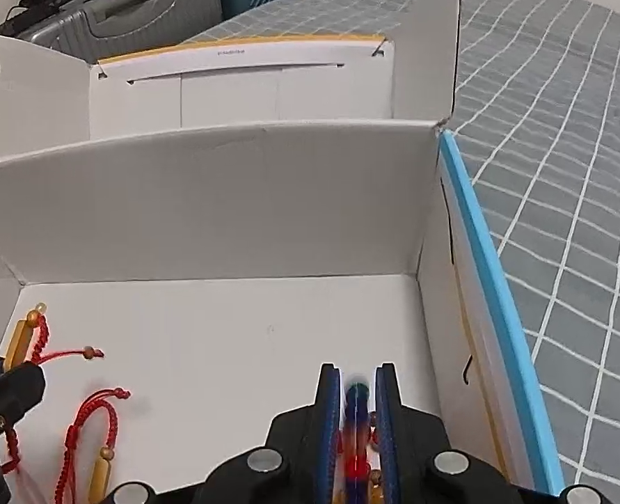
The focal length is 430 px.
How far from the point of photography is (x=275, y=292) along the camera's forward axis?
0.956ft

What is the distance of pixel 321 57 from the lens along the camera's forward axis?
418 millimetres

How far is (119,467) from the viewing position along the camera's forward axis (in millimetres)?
212

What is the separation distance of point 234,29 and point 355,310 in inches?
27.03

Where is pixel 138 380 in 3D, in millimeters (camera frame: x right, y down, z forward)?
(-112, 80, 251)

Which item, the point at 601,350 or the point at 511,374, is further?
the point at 601,350

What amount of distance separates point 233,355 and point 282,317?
1.63 inches

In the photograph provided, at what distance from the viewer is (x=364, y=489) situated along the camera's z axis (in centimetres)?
10.6

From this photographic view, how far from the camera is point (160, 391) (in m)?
0.245

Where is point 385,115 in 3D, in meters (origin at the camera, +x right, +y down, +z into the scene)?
(0.076, -0.143, 0.425)

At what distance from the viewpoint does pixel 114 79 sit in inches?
16.86

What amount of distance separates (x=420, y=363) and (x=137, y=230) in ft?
0.655

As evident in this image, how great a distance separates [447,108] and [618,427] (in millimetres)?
218

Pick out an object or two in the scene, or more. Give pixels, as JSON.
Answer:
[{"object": "bead bracelet", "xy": [355, 447]}]

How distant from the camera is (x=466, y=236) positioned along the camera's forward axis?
16.9cm

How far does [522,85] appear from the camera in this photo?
539 millimetres

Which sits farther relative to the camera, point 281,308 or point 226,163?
point 281,308

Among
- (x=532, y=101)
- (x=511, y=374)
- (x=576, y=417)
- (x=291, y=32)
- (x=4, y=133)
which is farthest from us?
(x=291, y=32)
